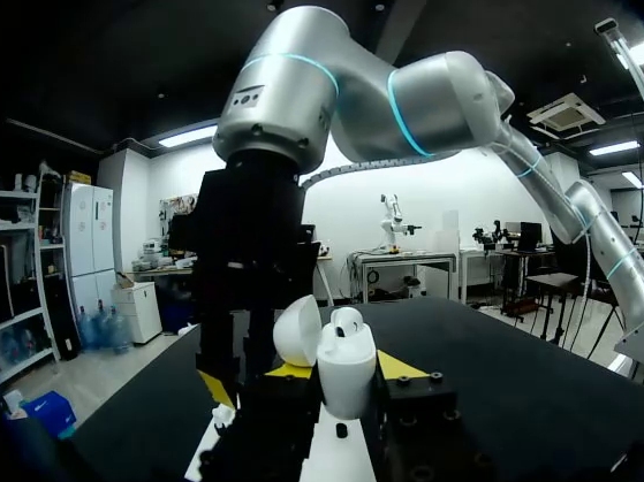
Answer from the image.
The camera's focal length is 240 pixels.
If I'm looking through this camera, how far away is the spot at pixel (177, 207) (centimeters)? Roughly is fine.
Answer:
It's about 313cm away.
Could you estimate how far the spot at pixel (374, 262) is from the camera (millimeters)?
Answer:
About 2205mm from the camera.
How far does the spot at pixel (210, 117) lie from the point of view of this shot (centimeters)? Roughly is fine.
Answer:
Depth: 300cm.
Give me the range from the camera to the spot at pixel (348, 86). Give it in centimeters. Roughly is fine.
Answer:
Looks like 19cm.
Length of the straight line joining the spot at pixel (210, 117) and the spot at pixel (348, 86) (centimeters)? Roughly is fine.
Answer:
Around 370cm.
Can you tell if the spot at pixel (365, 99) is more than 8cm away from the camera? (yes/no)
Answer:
Yes
